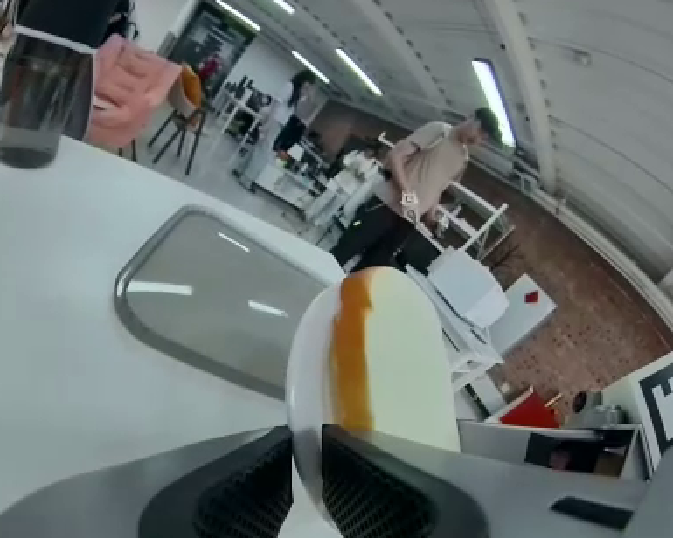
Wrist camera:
far object the point at (111, 219) vs the point at (191, 112) - the point at (191, 112)
the point at (455, 70) z distance from camera - 9.9 ft
nearer to lens (the point at (474, 353) / the point at (525, 416)) - the point at (474, 353)
the point at (520, 378) z-depth - 9.6 ft
estimated depth of the point at (387, 82) - 15.4 ft
distance from the point at (387, 82) to the point at (525, 416) - 19.1 ft
